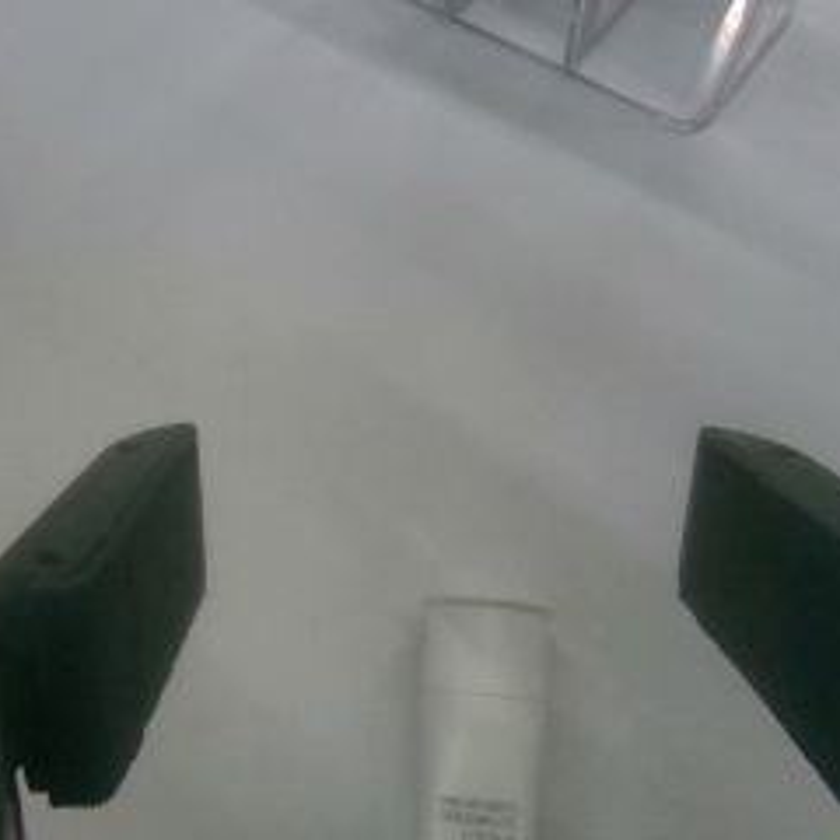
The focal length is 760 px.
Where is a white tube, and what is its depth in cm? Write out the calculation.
Pixel: (484, 635)
Edges: (425, 719), (540, 719)
Size in the image = 540 − 425 = 115 px
Actual size ≈ 2.1 cm
Depth = focal length × actual size / size in the image = 760 × 2.1 / 115 = 13.9 cm
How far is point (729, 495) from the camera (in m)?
0.089
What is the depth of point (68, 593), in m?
0.064
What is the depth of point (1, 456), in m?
0.192
